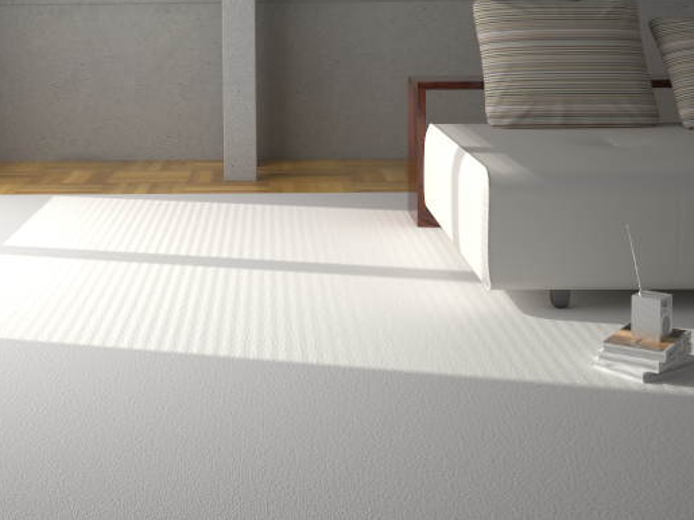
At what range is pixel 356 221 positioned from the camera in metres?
6.08

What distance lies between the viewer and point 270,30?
8044mm

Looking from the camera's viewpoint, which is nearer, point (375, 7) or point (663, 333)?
point (663, 333)

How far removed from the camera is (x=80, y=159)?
8.16 meters

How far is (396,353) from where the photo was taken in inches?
155

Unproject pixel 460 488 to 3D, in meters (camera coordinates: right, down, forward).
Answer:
(0.26, 0.52, 2.94)

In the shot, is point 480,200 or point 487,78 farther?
point 487,78

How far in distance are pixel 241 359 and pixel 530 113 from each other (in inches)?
88.8

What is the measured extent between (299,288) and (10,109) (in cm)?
410

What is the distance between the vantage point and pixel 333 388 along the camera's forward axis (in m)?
3.61

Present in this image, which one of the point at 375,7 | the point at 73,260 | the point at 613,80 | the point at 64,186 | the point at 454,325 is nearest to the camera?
the point at 454,325

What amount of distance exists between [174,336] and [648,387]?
1.52 metres

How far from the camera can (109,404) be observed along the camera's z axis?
343 cm

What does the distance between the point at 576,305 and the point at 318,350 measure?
3.66ft

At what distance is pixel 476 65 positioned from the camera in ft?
26.9

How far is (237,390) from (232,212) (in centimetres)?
282

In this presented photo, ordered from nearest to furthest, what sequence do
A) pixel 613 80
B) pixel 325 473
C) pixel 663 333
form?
pixel 325 473
pixel 663 333
pixel 613 80

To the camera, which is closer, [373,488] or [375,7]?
[373,488]

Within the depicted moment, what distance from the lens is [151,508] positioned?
2.79 metres

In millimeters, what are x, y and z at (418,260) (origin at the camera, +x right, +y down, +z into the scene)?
(304, -2, 5241)

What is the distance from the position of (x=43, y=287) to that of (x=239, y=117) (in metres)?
2.74

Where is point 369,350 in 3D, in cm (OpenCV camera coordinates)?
(7, 29, 397)

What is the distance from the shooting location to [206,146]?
8.20 metres
